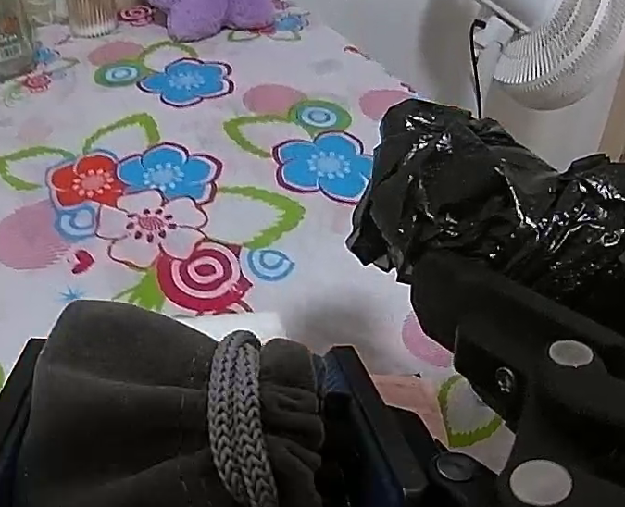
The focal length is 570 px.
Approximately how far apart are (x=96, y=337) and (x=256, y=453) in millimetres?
38

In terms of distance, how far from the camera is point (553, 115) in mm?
1185

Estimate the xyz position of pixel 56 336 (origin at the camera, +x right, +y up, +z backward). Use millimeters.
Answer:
(-46, -16, -96)

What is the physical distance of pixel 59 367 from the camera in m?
0.089

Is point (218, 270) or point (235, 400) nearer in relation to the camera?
point (235, 400)

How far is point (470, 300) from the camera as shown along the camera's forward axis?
0.106 meters

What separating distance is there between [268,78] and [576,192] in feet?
1.341

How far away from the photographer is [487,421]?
0.832 ft

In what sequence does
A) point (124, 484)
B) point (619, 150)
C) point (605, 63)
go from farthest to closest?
point (619, 150), point (605, 63), point (124, 484)

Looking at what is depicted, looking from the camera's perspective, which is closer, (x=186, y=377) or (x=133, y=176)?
(x=186, y=377)

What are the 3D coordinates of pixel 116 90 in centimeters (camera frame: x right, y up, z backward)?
(-16.9, 14.3, -46.2)

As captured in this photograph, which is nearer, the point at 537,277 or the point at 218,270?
the point at 537,277

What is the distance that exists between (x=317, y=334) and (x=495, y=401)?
0.196 metres

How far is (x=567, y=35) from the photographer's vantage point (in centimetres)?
66.3

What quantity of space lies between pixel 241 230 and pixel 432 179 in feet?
0.738

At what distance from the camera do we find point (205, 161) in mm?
387

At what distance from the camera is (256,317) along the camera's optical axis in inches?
10.67

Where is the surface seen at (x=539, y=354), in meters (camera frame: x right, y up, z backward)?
(0.037, -0.017, -0.087)

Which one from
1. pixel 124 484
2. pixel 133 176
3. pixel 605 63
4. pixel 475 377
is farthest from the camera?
pixel 605 63

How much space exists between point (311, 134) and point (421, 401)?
0.231 m

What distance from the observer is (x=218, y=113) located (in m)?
0.435

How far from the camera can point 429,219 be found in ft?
0.398

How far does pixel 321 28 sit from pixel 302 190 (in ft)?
0.940
